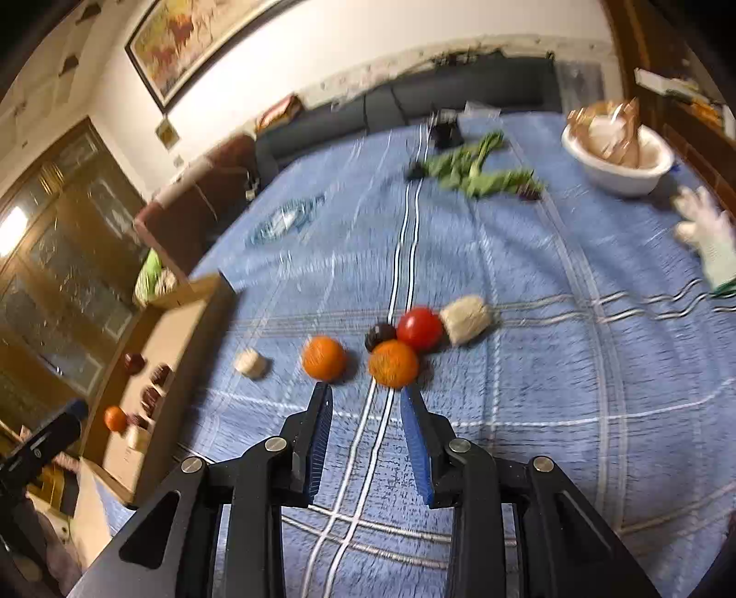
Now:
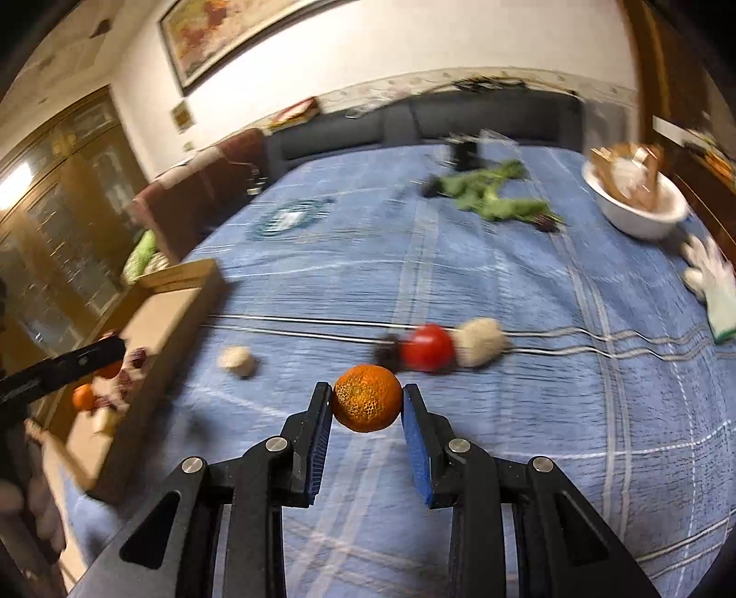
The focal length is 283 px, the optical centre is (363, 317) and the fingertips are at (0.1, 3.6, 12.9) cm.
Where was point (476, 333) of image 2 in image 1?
[465, 311]
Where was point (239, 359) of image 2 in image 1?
[250, 362]
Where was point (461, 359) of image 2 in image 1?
[450, 338]
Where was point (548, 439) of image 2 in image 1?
[539, 407]
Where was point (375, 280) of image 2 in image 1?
[368, 271]
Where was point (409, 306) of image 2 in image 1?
[401, 292]
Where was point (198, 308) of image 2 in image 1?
[209, 321]
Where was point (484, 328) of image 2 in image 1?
[472, 305]
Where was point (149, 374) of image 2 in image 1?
[171, 389]
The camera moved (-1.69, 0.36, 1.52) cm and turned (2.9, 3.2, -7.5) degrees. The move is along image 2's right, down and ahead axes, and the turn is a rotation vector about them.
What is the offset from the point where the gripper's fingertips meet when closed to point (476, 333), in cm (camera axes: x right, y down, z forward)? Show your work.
In image 1: (465, 311)
Lens distortion: too large to triangulate
Depth by eye: about 16.6 cm
Right of the camera: about 7.0 cm
Down from the camera: about 1.0 cm
From the fingertips = (right, down, depth) - fingertips = (7.0, 1.0, 16.6) - (0.1, 3.6, 12.9) = (6.9, -2.6, 3.7) cm
Between the fingers? no
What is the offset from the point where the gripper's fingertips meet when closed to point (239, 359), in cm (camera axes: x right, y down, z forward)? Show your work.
In image 1: (250, 362)
Lens distortion: too large to triangulate
Depth by eye: about 21.1 cm
Right of the camera: about -10.0 cm
Down from the camera: about 3.4 cm
From the fingertips = (right, down, depth) - fingertips = (-10.0, 3.4, 21.1) - (0.1, 3.6, 12.9) = (-10.1, -0.2, 8.2) cm
Between the fingers? no
